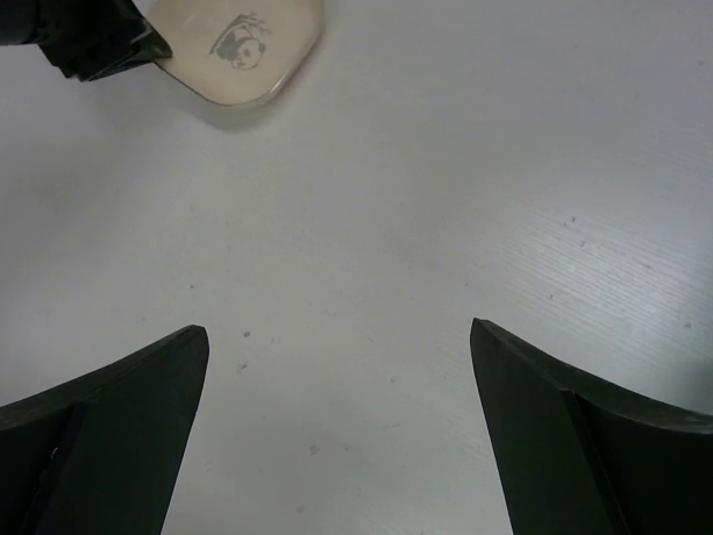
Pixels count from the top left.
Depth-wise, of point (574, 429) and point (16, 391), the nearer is point (574, 429).
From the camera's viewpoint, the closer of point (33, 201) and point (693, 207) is point (693, 207).
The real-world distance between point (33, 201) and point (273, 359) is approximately 0.320m.
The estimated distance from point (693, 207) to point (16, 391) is 0.595m.
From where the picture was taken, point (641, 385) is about 0.302m away.
